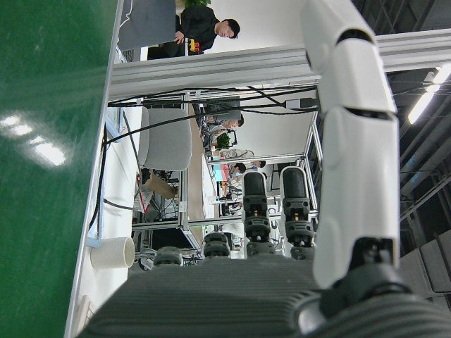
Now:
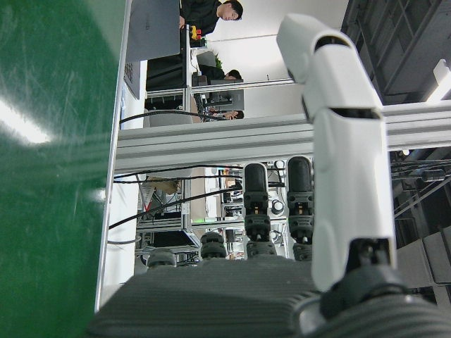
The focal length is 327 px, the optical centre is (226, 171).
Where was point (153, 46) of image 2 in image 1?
[152, 34]
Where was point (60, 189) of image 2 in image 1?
[78, 20]
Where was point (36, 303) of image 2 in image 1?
[61, 70]
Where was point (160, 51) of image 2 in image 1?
[158, 38]
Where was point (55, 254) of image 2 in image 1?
[73, 56]
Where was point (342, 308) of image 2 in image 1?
on the gripper
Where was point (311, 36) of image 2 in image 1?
moved
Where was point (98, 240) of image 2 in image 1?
[102, 87]
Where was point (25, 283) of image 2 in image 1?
[55, 48]
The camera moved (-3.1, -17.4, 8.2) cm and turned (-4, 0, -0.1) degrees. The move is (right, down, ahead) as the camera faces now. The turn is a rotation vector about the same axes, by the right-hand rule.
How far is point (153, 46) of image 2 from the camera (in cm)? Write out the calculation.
In image 1: (152, 34)
Lens distortion: small
With the camera's turn undone = (152, 34) rotated by (4, 0, 0.1) degrees = (150, 6)
Disparity in y = 6 - 46 = -40 px
Pixels from centre = 6 - 171 = -165 px
Depth = (focal length * move down - pixels from centre * move ahead) / disparity = (327 * (-17.4) - (-165) * 8.2) / (-40) = (-5689.8 - (-1353)) / (-40) = -4336.8 / (-40) = 108.4 cm
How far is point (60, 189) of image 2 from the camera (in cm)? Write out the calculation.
In image 1: (78, 20)
Lens distortion: small
With the camera's turn undone = (78, 20) rotated by (4, 0, 0.1) degrees = (73, -9)
Disparity in y = -9 - 189 = -198 px
Pixels from centre = -9 - 171 = -180 px
Depth = (focal length * move down - pixels from centre * move ahead) / disparity = (327 * (-17.4) - (-180) * 8.2) / (-198) = (-5689.8 - (-1476)) / (-198) = -4213.8 / (-198) = 21.3 cm
